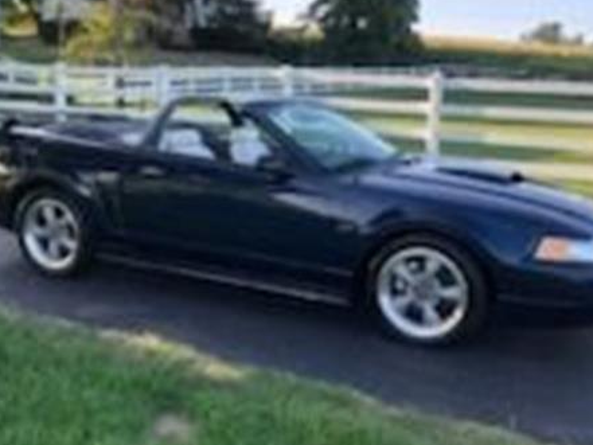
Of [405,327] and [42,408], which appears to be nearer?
[42,408]

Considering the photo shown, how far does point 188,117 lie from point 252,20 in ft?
214

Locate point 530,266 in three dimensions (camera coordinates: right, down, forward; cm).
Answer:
(128, 24, 723)

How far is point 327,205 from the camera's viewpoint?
305 inches

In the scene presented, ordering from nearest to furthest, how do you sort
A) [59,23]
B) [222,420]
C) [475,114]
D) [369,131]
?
[222,420], [369,131], [475,114], [59,23]

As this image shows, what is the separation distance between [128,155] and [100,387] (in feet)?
10.2

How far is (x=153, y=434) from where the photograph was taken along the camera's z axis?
5.17 metres

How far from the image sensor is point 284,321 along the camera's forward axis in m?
7.88

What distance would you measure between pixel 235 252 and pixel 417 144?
9932 mm

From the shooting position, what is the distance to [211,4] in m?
73.7

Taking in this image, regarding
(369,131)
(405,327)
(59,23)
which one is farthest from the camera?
(59,23)

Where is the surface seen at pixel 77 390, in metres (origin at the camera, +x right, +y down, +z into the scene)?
(-0.92, 0.71, 5.57)

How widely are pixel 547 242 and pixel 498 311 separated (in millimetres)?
476

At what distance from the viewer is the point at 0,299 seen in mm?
8107

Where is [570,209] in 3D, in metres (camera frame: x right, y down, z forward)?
(1.59, -0.08, 7.63)

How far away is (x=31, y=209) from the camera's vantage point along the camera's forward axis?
889cm

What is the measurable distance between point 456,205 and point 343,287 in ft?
2.77

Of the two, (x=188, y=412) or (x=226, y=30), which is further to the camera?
(x=226, y=30)

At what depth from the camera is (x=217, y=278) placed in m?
8.24

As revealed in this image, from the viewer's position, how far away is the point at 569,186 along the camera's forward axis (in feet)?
48.3

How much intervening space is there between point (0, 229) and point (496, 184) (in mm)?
3959

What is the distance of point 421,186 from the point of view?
304 inches

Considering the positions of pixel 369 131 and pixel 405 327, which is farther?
pixel 369 131
